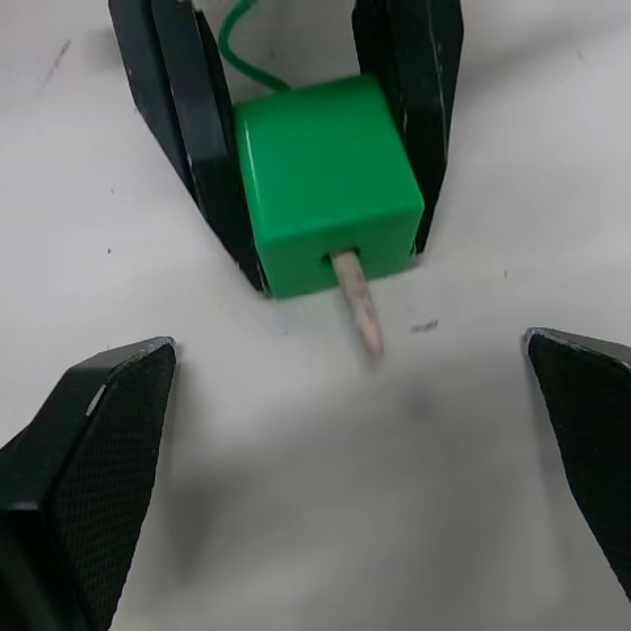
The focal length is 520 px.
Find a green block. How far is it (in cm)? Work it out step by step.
Location: (330, 183)
Edges: (247, 203), (409, 167)
Size in the image = √((409 - 247)² + (203 - 167)²) = 166 px
Actual size ≈ 2.8 cm
Depth = focal length × actual size / size in the image = 520 × 2.8 / 166 = 8.8 cm
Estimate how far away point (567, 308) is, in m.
0.104
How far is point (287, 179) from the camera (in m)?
0.087
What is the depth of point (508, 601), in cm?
8.7
